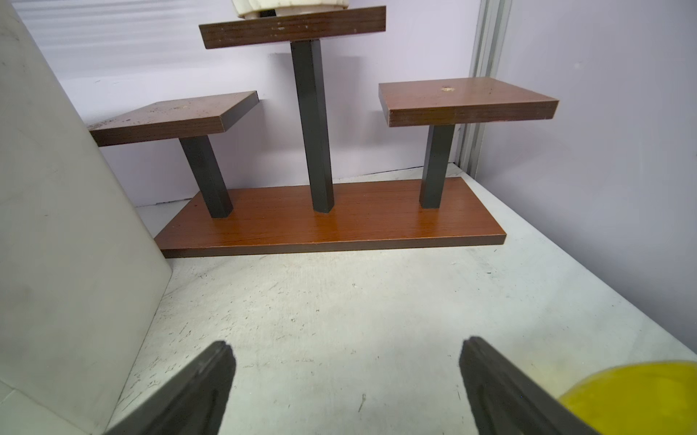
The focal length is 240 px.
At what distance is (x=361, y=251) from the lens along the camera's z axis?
12.54 inches

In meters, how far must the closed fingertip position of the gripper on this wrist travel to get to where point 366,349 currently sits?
0.140

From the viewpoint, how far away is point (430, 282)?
0.895ft

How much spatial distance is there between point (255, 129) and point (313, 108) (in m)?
0.173

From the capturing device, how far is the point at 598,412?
109 mm

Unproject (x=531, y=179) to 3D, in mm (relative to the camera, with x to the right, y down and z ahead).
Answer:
(279, -45, 362)

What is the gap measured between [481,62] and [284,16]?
362 millimetres

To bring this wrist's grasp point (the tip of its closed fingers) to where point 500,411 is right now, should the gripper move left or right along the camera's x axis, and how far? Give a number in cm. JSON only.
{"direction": "right", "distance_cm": 4.8}

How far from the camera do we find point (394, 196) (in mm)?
391

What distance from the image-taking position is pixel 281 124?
417 millimetres

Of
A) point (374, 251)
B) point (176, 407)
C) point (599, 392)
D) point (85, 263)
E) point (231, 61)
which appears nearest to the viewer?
point (176, 407)

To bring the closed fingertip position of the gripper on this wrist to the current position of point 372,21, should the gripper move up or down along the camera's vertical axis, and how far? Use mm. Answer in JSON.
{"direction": "up", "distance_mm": 192}

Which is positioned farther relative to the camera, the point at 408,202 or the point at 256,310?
the point at 408,202

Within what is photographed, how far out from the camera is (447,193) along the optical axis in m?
0.390

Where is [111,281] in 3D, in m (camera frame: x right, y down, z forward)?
(-0.204, 0.058, 0.215)

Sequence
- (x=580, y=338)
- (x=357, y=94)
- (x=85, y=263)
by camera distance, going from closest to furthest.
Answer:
(x=85, y=263)
(x=580, y=338)
(x=357, y=94)

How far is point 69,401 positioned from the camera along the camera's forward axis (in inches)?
6.44

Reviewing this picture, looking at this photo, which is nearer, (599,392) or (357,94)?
(599,392)

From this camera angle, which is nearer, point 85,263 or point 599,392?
point 599,392

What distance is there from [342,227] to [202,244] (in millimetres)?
189

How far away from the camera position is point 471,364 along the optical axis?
0.089 metres

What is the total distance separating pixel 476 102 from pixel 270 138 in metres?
0.321

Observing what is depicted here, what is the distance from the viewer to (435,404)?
0.600 feet

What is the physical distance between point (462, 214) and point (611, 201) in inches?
5.83

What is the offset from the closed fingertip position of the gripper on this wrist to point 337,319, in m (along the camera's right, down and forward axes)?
(-0.006, 0.050, 0.149)

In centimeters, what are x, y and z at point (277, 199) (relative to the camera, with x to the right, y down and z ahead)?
(-10.9, -1.9, 40.5)

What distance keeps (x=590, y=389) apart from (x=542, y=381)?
0.087m
